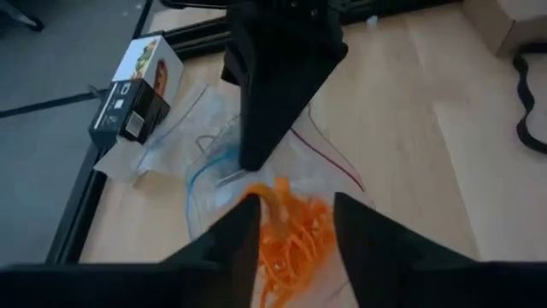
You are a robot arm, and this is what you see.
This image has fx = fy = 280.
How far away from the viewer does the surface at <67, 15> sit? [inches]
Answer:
About 99.2 in
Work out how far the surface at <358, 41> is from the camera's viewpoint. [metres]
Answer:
About 0.417 m
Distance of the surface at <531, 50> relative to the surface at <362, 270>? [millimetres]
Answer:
About 402 mm
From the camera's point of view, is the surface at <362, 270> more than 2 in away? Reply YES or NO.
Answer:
YES
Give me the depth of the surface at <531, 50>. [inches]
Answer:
About 12.8 in
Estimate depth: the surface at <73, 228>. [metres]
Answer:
About 0.382 m
